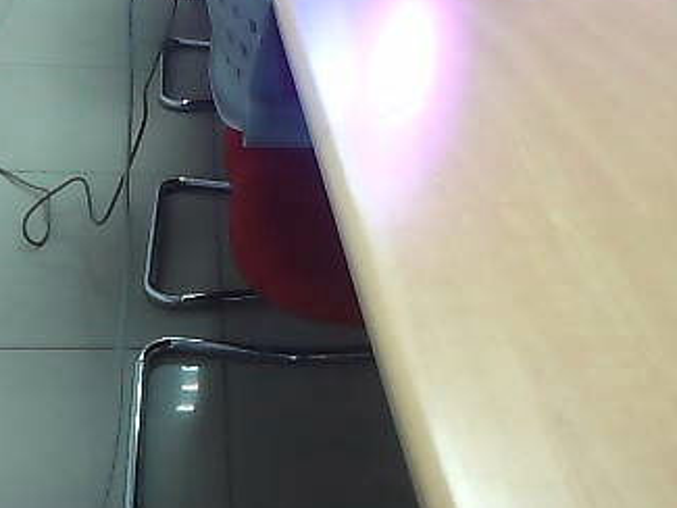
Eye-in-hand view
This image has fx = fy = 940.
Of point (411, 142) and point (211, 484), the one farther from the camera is point (211, 484).
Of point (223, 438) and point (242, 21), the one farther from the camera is point (223, 438).
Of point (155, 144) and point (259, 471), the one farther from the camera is point (155, 144).
